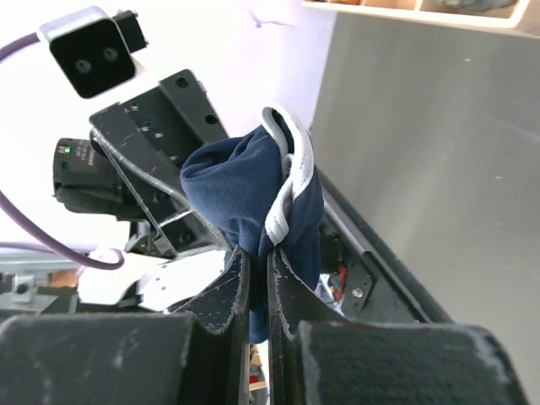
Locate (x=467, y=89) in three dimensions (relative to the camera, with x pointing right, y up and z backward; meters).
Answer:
(0.189, 0.111, -0.313)

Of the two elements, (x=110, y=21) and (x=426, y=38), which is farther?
(x=426, y=38)

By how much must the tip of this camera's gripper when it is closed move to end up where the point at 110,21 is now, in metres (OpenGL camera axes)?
(-0.090, 0.129, -0.044)

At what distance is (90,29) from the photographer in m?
0.189

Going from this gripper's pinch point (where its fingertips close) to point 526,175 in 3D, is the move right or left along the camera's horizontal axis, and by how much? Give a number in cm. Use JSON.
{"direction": "right", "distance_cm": 20.9}

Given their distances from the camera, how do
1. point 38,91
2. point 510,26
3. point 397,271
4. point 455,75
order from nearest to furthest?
point 510,26 < point 455,75 < point 397,271 < point 38,91

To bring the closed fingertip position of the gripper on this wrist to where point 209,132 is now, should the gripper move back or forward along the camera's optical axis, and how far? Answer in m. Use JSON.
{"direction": "forward", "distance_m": 0.048}

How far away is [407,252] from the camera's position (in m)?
0.391

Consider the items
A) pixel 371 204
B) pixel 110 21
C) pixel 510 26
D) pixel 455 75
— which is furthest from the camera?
pixel 371 204

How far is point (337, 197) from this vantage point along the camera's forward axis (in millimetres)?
559

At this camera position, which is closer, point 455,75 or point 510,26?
point 510,26

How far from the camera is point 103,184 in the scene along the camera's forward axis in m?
0.265

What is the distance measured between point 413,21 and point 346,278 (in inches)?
13.87

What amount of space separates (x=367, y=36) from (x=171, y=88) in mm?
381

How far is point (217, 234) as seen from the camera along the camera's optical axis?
151 millimetres

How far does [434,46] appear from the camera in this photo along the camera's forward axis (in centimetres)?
35.3

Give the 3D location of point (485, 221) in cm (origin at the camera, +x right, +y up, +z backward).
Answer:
(19.4, -1.5, -29.5)

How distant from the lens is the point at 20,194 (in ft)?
2.224

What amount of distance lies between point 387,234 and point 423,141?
126 millimetres

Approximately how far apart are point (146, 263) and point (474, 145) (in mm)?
383

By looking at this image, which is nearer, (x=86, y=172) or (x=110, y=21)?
(x=110, y=21)

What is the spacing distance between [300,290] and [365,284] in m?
0.397

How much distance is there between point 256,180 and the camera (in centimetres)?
12.2

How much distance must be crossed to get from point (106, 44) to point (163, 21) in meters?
0.448

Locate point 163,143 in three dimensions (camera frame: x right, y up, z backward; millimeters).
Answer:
(-67, 39, -207)

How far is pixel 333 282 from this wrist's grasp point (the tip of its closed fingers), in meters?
0.417

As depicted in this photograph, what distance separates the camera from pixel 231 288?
0.093 metres
